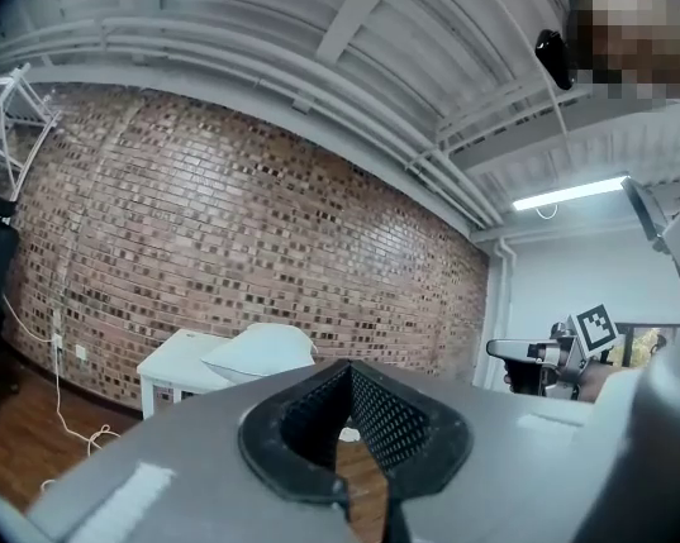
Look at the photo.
Prompt: Which of the cushion located at x=266, y=347 or point x=461, y=296 is the shorter distance from the camera?
Response: The closer one is the cushion located at x=266, y=347.

Prompt: Find how much deeper point x=442, y=263 is than point x=218, y=209 in this image.
Response: Point x=442, y=263 sits 1.02 meters further back.

Prompt: closest to cam between point x=417, y=347 and point x=288, y=206?
Response: Point x=288, y=206 is nearer.

Prompt: is point x=236, y=238 closer than 2.2 meters to the camera
Response: Yes.

Prompt: Checking: how far is point x=480, y=241 from my camera right now?
Response: Estimated at 2.43 meters.

Prompt: Quick check: how far is the cushion located at x=266, y=347 from point x=236, y=238?
Response: About 0.79 meters apart.

Prompt: Based on this photo, what's the distance between point x=417, y=347 and point x=288, y=206?
Response: ~1.84 meters

